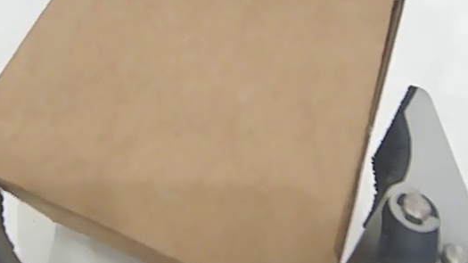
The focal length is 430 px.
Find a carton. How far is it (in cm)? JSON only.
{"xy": [193, 89], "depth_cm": 9.9}
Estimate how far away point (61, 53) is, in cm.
10.1
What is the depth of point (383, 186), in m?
0.099
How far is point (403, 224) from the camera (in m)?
0.078
